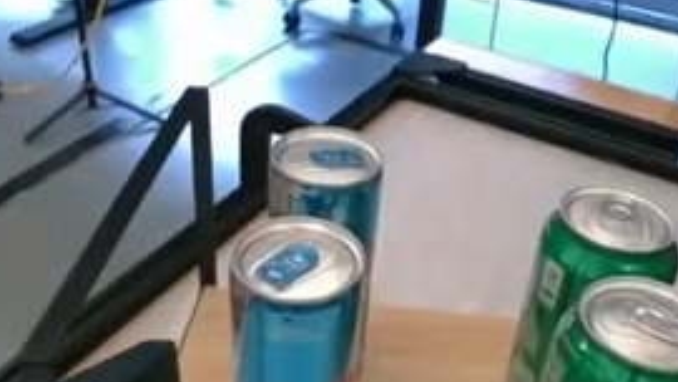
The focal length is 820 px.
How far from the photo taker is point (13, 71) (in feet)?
9.03

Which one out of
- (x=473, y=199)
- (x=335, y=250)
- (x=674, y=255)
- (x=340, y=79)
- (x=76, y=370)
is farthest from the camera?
(x=340, y=79)

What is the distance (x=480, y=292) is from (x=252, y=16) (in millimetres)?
2883

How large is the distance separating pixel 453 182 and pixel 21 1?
2958 millimetres

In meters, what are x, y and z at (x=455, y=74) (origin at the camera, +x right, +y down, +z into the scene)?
(0.123, -0.120, 0.850)

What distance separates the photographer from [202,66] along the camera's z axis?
9.590 ft

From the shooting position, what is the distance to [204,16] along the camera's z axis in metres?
3.29

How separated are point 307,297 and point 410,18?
3.10 metres

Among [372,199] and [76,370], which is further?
[76,370]

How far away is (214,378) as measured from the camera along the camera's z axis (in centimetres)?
43.3

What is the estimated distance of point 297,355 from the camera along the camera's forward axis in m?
0.31

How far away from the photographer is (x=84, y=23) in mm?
2789

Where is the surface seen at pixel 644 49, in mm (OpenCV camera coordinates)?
(1110, -513, 2932)

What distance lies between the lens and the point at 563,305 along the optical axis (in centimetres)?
36.5

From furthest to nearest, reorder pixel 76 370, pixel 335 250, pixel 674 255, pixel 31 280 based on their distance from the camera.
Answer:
1. pixel 31 280
2. pixel 76 370
3. pixel 674 255
4. pixel 335 250

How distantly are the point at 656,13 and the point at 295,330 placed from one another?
3.22m

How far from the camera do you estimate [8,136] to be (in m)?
2.42

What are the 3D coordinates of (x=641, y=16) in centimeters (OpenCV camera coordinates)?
(119.1, -68.3, 317.9)

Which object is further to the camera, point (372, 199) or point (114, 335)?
point (114, 335)

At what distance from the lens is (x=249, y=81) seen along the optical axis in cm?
285.0

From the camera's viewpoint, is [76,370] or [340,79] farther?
[340,79]

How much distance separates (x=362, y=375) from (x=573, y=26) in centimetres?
283.3

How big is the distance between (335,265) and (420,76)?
1.820 ft
